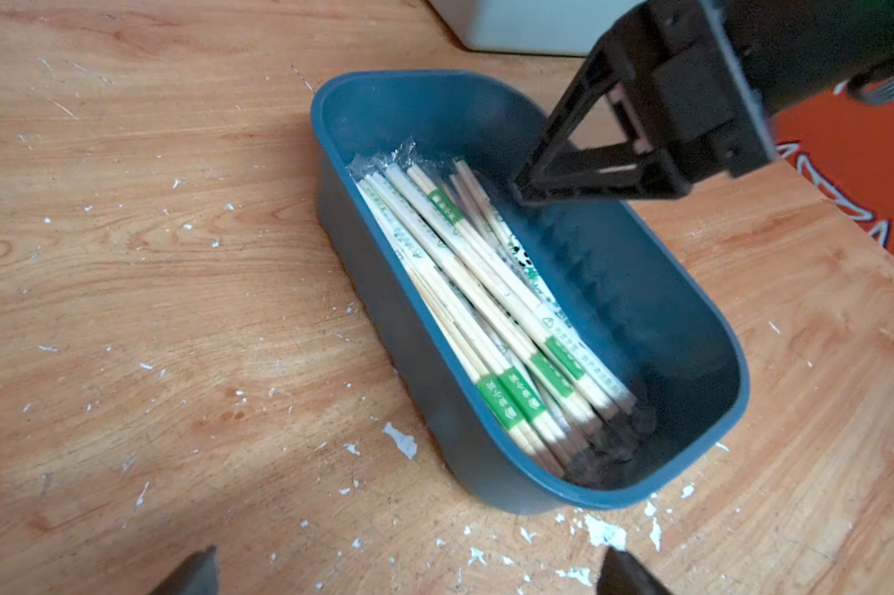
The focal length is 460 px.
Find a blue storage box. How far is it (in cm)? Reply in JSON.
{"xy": [643, 315], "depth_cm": 27.2}
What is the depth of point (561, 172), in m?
0.222
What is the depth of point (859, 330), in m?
0.403
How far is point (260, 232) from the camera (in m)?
0.264
